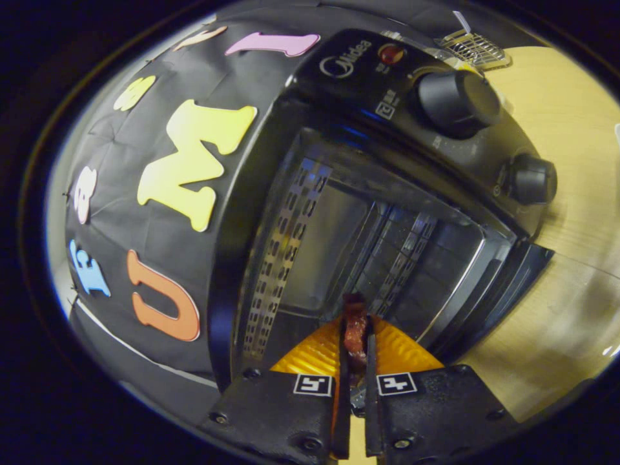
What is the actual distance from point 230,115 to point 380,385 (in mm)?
602

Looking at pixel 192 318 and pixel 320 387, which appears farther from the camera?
pixel 192 318

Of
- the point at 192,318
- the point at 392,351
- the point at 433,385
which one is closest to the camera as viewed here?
the point at 433,385

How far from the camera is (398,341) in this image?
8.9 centimetres

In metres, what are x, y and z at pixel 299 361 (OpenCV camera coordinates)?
(-0.008, 0.067, 0.078)

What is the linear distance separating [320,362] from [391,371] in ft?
0.106

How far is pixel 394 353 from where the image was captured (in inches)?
3.06

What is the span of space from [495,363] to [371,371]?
0.470 feet

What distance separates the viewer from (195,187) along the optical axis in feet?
1.526

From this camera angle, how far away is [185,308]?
1.706ft

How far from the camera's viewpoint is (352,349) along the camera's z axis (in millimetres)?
93

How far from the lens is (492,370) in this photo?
82 mm

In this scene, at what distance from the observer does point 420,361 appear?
6.6 cm

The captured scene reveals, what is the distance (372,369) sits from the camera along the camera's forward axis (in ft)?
0.214

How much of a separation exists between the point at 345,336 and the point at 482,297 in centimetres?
11.9

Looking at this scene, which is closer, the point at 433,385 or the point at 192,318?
the point at 433,385

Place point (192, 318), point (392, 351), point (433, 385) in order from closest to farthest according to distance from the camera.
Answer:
point (433, 385)
point (392, 351)
point (192, 318)

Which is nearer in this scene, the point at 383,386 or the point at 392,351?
the point at 383,386

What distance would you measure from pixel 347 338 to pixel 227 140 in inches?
20.90

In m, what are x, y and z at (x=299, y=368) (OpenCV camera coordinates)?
(-0.008, 0.067, 0.073)

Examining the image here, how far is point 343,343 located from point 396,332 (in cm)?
3.4

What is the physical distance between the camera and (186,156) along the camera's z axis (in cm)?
44.6

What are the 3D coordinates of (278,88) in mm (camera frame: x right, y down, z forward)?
(-107, -415, 404)
